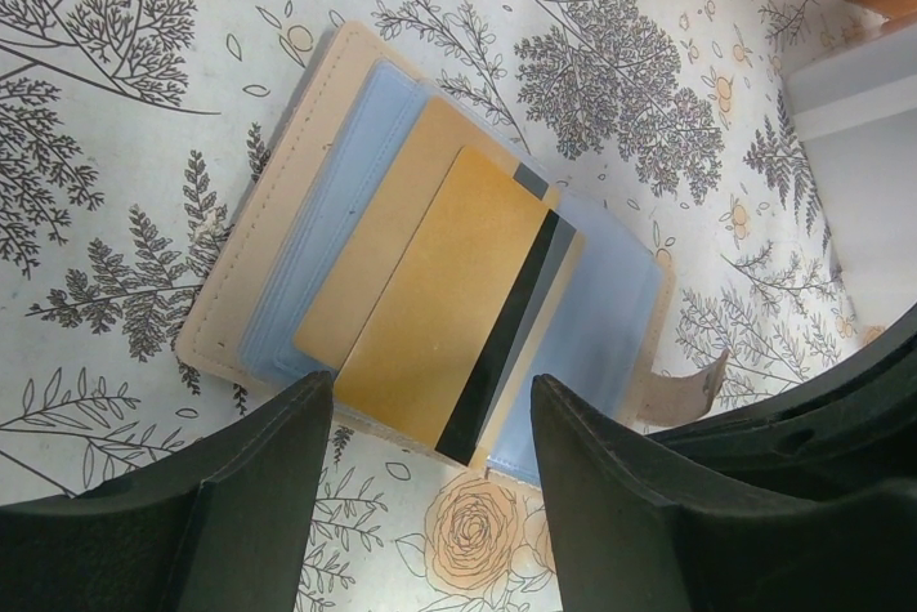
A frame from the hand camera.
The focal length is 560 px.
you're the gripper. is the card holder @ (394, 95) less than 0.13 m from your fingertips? yes
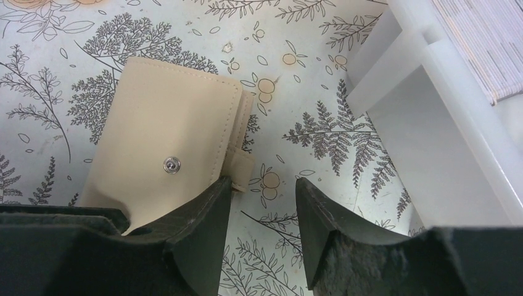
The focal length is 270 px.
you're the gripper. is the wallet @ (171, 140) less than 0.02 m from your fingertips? no
